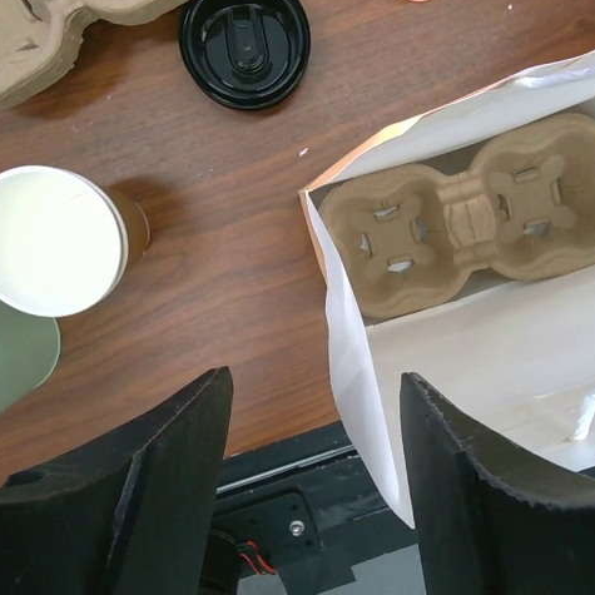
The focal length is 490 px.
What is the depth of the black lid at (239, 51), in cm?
33.4
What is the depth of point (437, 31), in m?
0.373
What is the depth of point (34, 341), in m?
0.365
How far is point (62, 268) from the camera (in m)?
0.288
